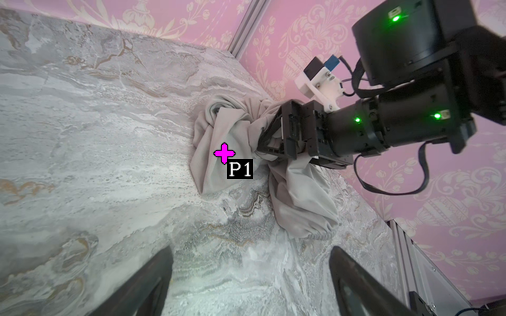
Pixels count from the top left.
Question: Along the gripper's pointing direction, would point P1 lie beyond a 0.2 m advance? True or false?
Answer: False.

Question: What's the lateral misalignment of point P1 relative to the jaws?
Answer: Left by 0.035 m.

